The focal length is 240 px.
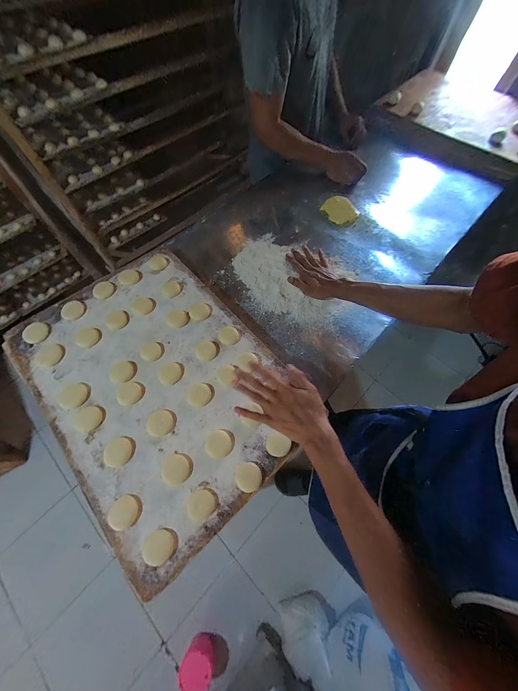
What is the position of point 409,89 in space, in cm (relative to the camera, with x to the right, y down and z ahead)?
(60.5, -102.9, 95.4)

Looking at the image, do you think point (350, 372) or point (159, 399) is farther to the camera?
point (350, 372)

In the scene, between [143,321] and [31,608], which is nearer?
[143,321]

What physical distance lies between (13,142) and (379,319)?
1.618 metres

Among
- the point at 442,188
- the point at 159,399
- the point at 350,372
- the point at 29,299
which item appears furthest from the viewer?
the point at 29,299

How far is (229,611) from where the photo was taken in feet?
3.403

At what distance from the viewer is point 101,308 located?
0.566 m

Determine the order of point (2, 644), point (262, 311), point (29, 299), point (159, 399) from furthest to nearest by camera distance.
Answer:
1. point (29, 299)
2. point (2, 644)
3. point (262, 311)
4. point (159, 399)

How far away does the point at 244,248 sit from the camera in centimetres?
69.9

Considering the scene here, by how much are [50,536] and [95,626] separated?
0.459 metres

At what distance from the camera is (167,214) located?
66.31 inches

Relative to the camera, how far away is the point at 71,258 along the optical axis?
4.721 ft

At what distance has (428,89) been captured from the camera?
104.1 cm

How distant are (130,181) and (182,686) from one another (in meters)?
2.368

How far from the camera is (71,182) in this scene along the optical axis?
1.240 metres

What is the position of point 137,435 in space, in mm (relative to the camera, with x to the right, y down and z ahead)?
(-228, 170, 446)

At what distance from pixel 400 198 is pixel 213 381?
4.104 ft

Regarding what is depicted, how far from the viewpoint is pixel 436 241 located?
725mm

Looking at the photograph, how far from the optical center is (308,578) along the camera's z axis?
1101 mm

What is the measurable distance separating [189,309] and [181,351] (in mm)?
107

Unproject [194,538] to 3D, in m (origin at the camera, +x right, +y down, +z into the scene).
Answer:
(-0.106, 0.316, 0.388)

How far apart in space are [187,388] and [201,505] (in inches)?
8.13

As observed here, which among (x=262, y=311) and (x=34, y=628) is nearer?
(x=262, y=311)
